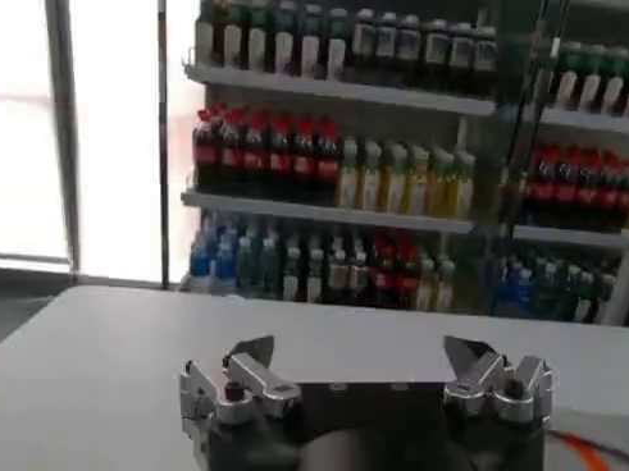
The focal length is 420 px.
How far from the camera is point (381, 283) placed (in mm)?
1343

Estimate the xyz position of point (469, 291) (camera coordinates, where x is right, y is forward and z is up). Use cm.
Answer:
(48.4, 129.3, -17.4)

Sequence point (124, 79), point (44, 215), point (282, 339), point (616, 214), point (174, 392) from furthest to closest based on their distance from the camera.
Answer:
1. point (44, 215)
2. point (124, 79)
3. point (616, 214)
4. point (282, 339)
5. point (174, 392)

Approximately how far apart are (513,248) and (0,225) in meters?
2.256

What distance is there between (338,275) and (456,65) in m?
0.718

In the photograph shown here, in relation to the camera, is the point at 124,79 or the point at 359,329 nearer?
the point at 359,329

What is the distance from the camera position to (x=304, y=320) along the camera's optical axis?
1.707ft

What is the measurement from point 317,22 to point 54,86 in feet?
3.989

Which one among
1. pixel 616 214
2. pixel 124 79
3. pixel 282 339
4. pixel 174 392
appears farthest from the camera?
pixel 124 79

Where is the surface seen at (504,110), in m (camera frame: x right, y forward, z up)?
(0.539, 1.174, 0.354)

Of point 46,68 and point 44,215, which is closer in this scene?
point 46,68

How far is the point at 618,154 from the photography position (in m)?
1.576

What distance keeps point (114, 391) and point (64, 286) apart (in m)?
1.993

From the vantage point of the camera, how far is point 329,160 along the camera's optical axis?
4.125 feet

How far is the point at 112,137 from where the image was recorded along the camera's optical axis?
1.854m

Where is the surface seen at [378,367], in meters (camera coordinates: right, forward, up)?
(0.068, 0.441, -0.140)

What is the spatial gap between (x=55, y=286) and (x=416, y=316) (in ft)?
6.811

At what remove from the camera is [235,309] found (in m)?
0.529

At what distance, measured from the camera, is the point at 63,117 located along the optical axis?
5.923 feet

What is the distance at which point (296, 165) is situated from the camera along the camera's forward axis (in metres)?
1.257

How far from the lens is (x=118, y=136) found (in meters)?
1.851

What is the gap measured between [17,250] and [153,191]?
762 mm

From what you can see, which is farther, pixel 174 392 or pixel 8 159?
pixel 8 159
